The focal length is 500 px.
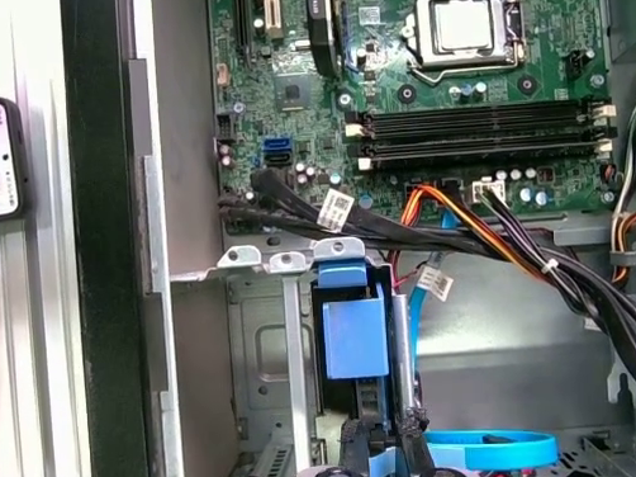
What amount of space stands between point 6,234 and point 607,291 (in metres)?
0.368

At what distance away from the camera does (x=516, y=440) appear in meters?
0.167

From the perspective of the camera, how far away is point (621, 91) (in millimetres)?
309

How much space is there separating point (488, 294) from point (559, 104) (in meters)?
0.126

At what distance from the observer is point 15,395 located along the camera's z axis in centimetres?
34.6

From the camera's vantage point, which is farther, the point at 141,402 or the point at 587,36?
the point at 587,36

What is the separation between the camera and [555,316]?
317mm

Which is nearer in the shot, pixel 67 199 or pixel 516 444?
pixel 516 444

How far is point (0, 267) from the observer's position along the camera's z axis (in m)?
0.348

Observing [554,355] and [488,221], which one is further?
[554,355]

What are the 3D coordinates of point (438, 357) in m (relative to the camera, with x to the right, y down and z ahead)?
(0.079, 0.077, 0.322)

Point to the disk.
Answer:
(354, 343)

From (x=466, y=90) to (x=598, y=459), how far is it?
0.235 m

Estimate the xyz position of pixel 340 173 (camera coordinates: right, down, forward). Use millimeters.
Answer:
(14, -40, 311)

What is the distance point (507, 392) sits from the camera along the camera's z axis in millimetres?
318

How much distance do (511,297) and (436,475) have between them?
0.234 meters

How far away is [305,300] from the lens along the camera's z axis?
0.181 metres

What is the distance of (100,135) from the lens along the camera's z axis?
0.161m
